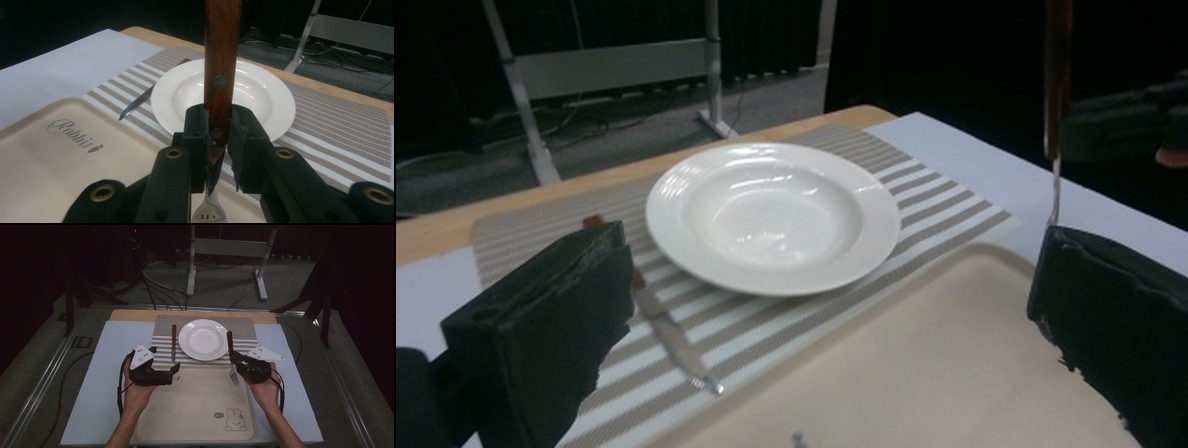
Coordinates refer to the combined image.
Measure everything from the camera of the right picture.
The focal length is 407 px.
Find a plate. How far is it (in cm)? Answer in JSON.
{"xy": [770, 215], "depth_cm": 37.9}
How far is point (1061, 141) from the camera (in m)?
0.22
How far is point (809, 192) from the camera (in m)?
0.41
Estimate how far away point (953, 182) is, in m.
0.47
